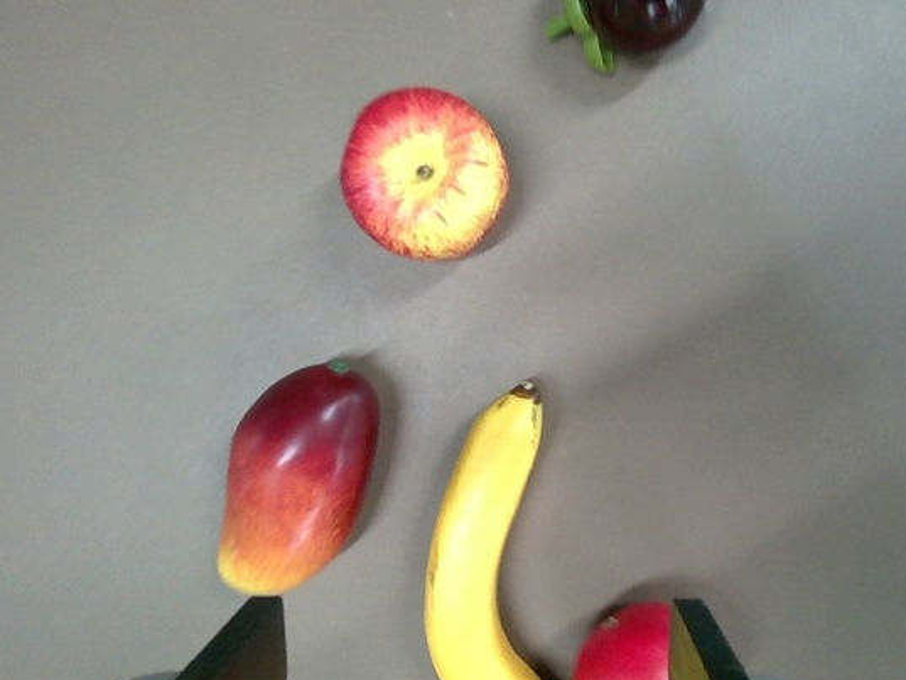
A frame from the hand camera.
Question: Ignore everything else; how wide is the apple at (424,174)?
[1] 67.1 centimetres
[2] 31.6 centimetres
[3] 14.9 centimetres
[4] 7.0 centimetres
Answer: 4

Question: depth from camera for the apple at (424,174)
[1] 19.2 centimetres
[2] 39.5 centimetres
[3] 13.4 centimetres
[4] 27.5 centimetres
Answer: 4

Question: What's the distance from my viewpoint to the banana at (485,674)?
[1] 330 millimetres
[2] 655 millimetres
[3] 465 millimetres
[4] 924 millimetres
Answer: 1

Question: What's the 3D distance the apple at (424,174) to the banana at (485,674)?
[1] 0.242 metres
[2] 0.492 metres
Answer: 1

